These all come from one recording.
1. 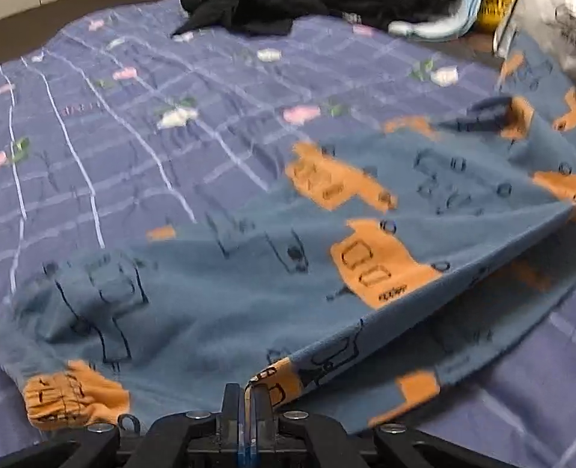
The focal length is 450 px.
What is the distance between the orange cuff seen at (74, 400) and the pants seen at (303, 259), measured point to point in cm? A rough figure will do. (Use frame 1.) 14 cm.
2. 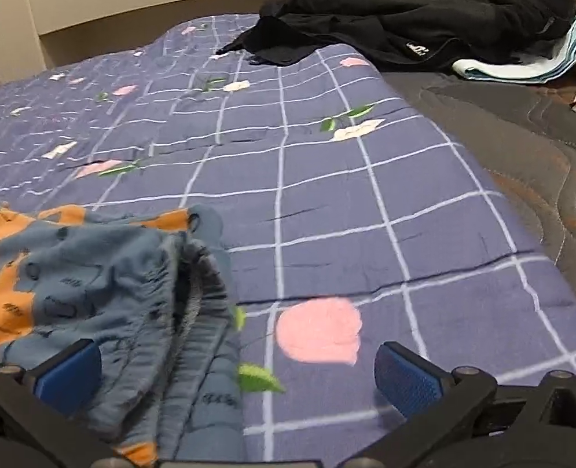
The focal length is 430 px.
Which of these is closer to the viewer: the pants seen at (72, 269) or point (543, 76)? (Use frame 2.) The pants seen at (72, 269).
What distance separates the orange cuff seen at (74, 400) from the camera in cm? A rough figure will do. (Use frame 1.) 17 cm.
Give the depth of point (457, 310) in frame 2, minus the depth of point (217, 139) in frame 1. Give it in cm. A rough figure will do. -24 cm.
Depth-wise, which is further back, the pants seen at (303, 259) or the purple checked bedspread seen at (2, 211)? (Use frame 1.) The purple checked bedspread.
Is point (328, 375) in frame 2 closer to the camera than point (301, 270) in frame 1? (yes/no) Yes.
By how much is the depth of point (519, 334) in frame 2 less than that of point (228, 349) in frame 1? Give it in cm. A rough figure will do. 3 cm.
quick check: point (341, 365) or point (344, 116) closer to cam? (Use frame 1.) Point (341, 365).
